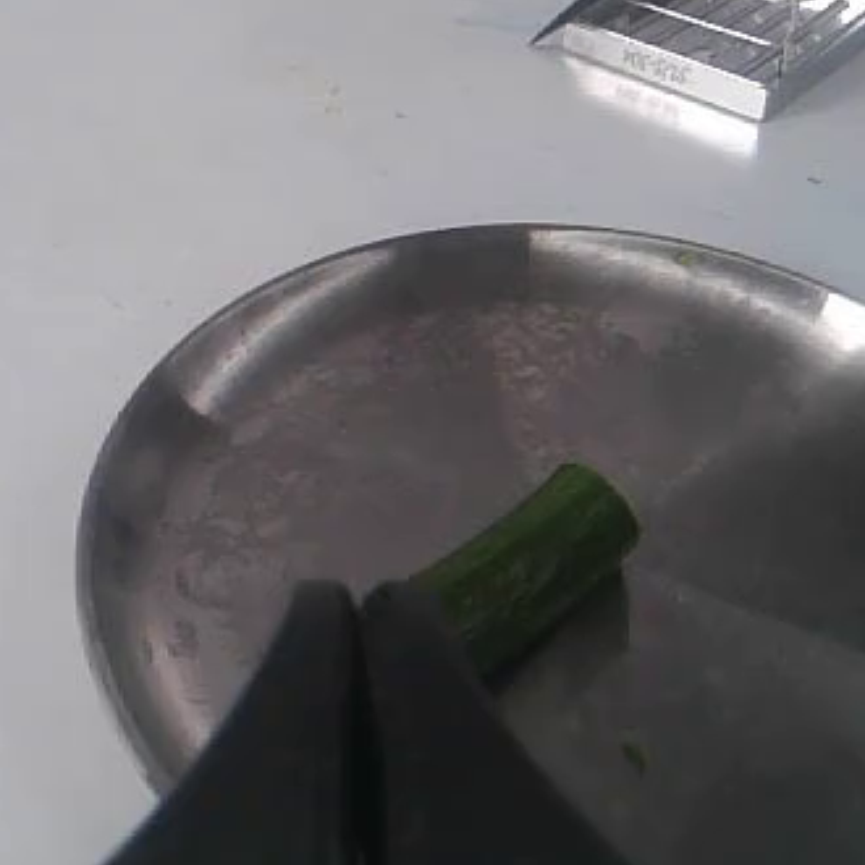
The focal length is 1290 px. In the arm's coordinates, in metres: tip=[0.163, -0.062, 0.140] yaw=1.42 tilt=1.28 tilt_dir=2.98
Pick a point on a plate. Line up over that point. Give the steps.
Plate: at (816, 522)
Going straight down, the gripper lands: below the picture
Gap right in the picture: about 0.126 m
Gap up in the picture: about 0.163 m
Picture right, in the arm's axes = (cos(yaw), sin(yaw)) = (cos(1.42), sin(1.42)) = (0.150, 0.989)
Picture up, in the arm's axes = (-sin(yaw), cos(yaw)) = (-0.989, 0.150)
Move = gap right * picture right + gap up * picture up = 0.126 * (0.150, 0.989) + 0.163 * (-0.989, 0.150) = (-0.142, 0.149) m
Goal = tip + move = (0.163, -0.062) + (-0.142, 0.149) = (0.021, 0.087) m
Length of the move = sqrt((-0.142)^2 + 0.149^2) = 0.206 m
Lined up already (within 0.02 m)? 0.206 >= 0.02, so no
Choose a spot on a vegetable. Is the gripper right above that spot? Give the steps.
Vegetable: at (533, 564)
Going straight down, the gripper lands: below the picture
Gap right in the picture: about 0.048 m
Gap up in the picture: about 0.133 m
Picture right, in the arm's axes = (cos(yaw), sin(yaw)) = (cos(1.42), sin(1.42)) = (0.150, 0.989)
Picture up, in the arm's axes = (-sin(yaw), cos(yaw)) = (-0.989, 0.150)
Move = gap right * picture right + gap up * picture up = 0.048 * (0.150, 0.989) + 0.133 * (-0.989, 0.150) = (-0.124, 0.067) m
Goal = tip + move = (0.163, -0.062) + (-0.124, 0.067) = (0.039, 0.005) m
Length of the move = sqrt((-0.124)^2 + 0.067^2) = 0.141 m
Lined up (within 0.02 m)? 0.141 >= 0.02, so no
